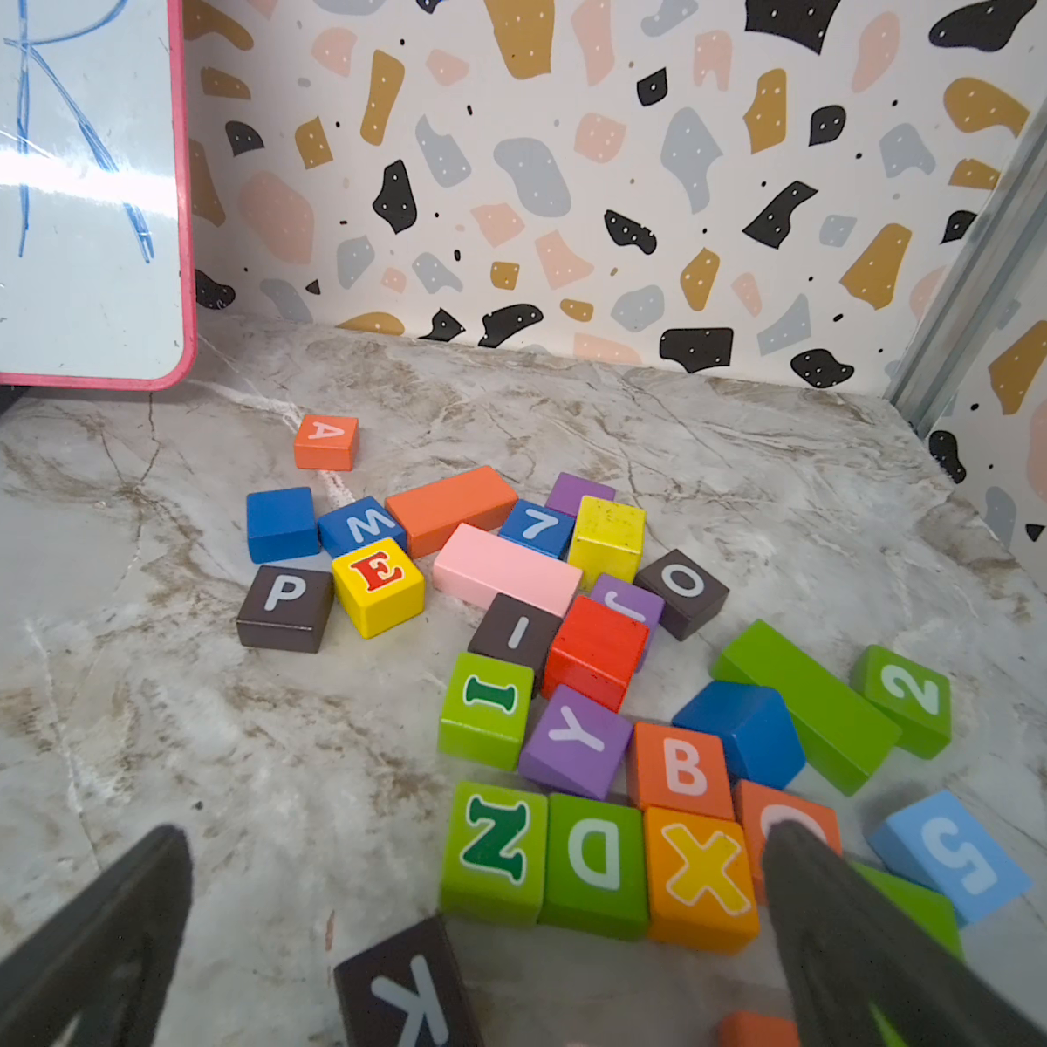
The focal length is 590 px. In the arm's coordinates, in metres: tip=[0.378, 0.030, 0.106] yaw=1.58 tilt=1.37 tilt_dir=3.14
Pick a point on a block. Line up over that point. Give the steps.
Block: pixel (849, 735)
Spot straight below the gripper: (459, 1011)
Offset right in the image: about 0.134 m
Offset up in the image: about 0.078 m
Image right, in the arm's axes = (cos(yaw), sin(yaw)) = (cos(1.58), sin(1.58)) = (-0.009, 1.000)
Image up, in the arm's axes = (-sin(yaw), cos(yaw)) = (-1.000, -0.009)
Move = offset right * image right + offset up * image up = 0.134 * (-0.009, 1.000) + 0.078 * (-1.000, -0.009) = (-0.079, 0.133) m
New position = tip + move = (0.378, 0.030) + (-0.079, 0.133) = (0.299, 0.163) m
Length of the move = sqrt((-0.079)^2 + 0.133^2) = 0.155 m
Lined up already (within 0.02 m)? 0.155 >= 0.02, so no
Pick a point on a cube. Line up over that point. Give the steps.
Cube: pixel (500, 819)
Spot straight below the gripper: (459, 1011)
Offset right in the image: about 0.009 m
Offset up in the image: about 0.042 m
Image right, in the arm's axes = (cos(yaw), sin(yaw)) = (cos(1.58), sin(1.58)) = (-0.009, 1.000)
Image up, in the arm's axes = (-sin(yaw), cos(yaw)) = (-1.000, -0.009)
Move = offset right * image right + offset up * image up = 0.009 * (-0.009, 1.000) + 0.042 * (-1.000, -0.009) = (-0.042, 0.009) m
New position = tip + move = (0.378, 0.030) + (-0.042, 0.009) = (0.336, 0.039) m
Length of the move = sqrt((-0.042)^2 + 0.009^2) = 0.043 m
Lined up already (within 0.02 m)? 0.043 >= 0.02, so no
